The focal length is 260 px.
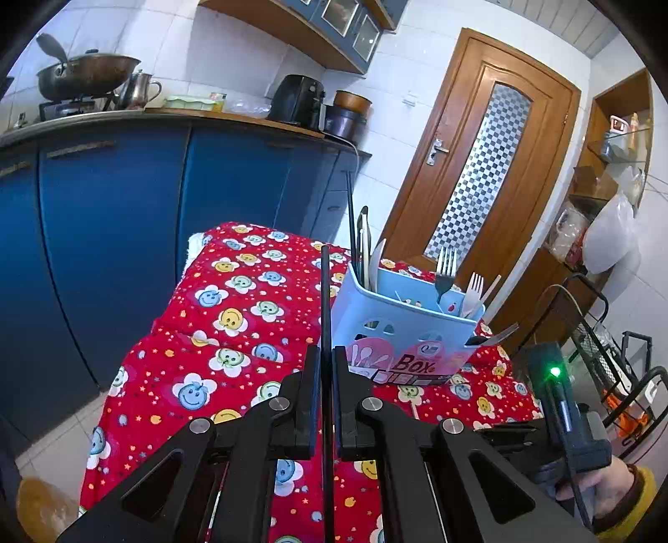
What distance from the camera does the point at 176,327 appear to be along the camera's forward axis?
0.248m

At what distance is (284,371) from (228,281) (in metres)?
0.151

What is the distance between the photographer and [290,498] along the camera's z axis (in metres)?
0.146

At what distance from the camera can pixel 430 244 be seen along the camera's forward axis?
5.039 ft

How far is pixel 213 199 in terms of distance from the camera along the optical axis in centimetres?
67.3

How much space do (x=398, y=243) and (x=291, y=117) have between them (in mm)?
1016

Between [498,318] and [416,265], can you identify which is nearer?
[498,318]

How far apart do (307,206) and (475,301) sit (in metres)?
1.049

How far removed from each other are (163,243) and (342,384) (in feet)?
2.260

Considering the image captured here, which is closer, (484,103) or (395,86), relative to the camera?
(484,103)

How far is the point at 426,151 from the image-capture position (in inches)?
52.08

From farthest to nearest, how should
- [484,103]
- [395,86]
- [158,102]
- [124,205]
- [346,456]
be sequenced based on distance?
[395,86] > [484,103] > [158,102] > [124,205] > [346,456]

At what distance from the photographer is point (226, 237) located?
42.8cm

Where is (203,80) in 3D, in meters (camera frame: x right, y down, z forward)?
(-0.543, -0.899, 0.757)

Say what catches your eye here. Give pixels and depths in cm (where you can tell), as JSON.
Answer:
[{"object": "wooden door", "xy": [479, 166], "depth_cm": 121.6}, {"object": "wok", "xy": [87, 75]}, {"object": "air fryer", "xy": [299, 100], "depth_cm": 96.8}, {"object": "thin black chopstick", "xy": [325, 292]}, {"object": "red smiley-flower cloth", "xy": [234, 334], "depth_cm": 27.7}, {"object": "wire rack", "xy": [601, 346]}]

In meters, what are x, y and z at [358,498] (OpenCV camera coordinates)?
(0.024, 0.176, 0.159)

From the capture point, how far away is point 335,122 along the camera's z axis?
1248 millimetres

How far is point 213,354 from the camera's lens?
235 mm
